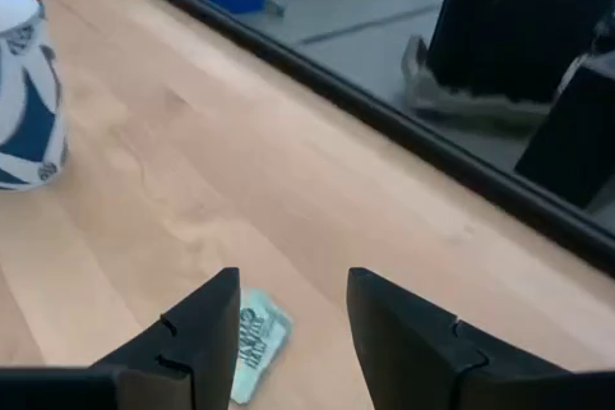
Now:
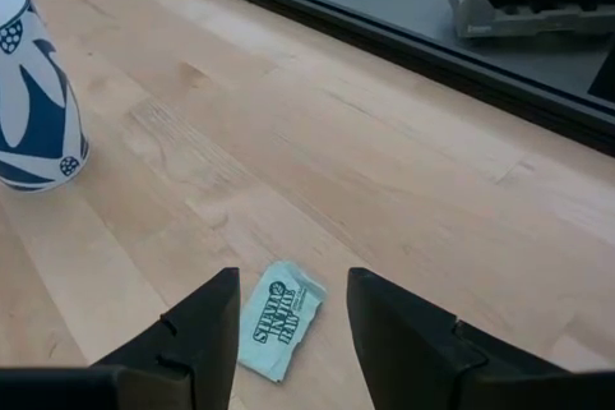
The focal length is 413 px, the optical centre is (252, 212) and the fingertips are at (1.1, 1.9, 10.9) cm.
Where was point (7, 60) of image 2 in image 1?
[11, 61]
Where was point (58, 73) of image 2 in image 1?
[55, 81]
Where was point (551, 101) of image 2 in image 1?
[487, 174]
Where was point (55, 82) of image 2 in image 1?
[52, 89]
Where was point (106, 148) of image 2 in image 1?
[86, 159]
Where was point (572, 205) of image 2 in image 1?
[503, 267]
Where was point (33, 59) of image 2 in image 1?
[37, 64]
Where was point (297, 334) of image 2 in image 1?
[264, 360]
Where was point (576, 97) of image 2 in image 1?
[505, 174]
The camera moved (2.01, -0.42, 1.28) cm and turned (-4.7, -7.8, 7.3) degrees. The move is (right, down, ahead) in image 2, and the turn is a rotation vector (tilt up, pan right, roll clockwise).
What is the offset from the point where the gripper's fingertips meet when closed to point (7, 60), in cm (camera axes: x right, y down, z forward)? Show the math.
Match in image 1: (11, 61)
Lens distortion: small
Corrected for the turn = (11, 61) rotated by (4.7, 7.8, -7.3) degrees = (57, 61)
Shift in x = 57 − 7 = 50 px
Pixels from centre = 57 − 252 = -195 px
Depth = (focal length × move right − pixels from centre × move ahead) ÷ shift = (413 × 2.01 − (-195) × 1.28) ÷ 50 = (830.13 − (-249.6)) ÷ 50 = 1079.73 ÷ 50 = 21.6 cm
Right of the camera ≈ -13.0 cm
Down from the camera ≈ -8.0 cm
From the fingertips = (right, down, depth) − fingertips = (-13.0, -8.0, 21.6) − (1.1, 1.9, 10.9) = (-14.1, -9.9, 10.7) cm
Would closing now pinch that exact spot? no
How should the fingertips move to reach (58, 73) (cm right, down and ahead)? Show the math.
Match in image 1: (55, 81)
Lens distortion: small
Corrected for the turn = (55, 81) rotated by (4.7, 7.8, -7.3) degrees = (100, 73)
Shift in x = 100 − 58 = 42 px
Pixels from centre = 100 − 252 = -152 px
Depth = (focal length × move right − pixels from centre × move ahead) ÷ shift = (413 × 2.01 − (-152) × 1.28) ÷ 42 = (830.13 − (-194.56)) ÷ 42 = 1024.69 ÷ 42 = 24.4 cm
Right of the camera ≈ -11.6 cm
Down from the camera ≈ -8.2 cm
From the fingertips = (right, down, depth) − fingertips = (-11.6, -8.2, 24.4) − (1.1, 1.9, 10.9) = (-12.7, -10.1, 13.5) cm
Would closing now pinch that exact spot? no
